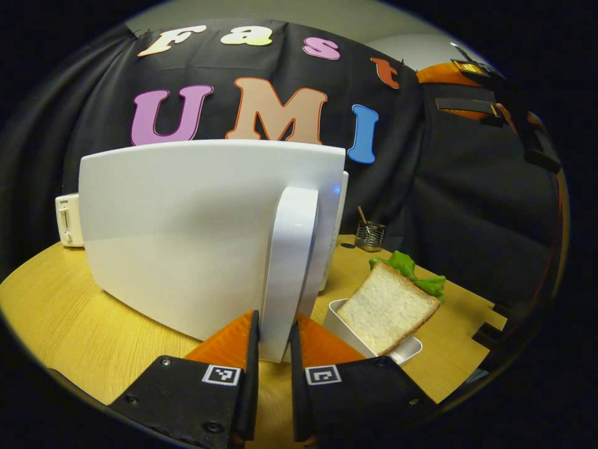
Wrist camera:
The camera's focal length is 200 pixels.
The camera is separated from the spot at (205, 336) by 0.16 m.
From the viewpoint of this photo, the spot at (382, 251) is 0.68 m away.
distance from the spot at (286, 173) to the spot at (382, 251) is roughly 0.67 m
